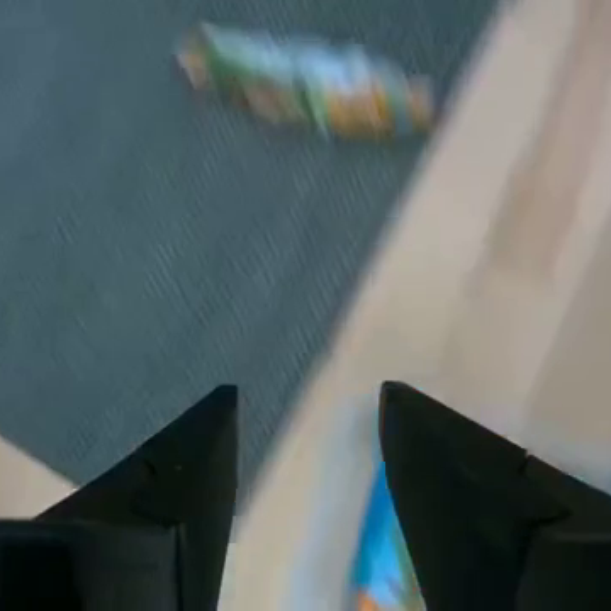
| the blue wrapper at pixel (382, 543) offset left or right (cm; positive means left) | -6.1 |
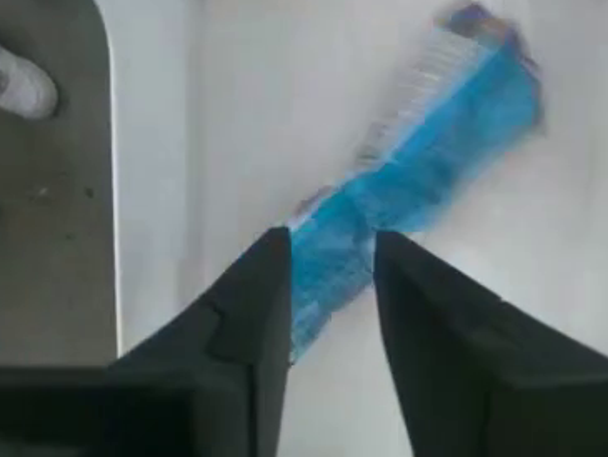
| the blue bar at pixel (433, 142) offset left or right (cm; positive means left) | -3.1 |
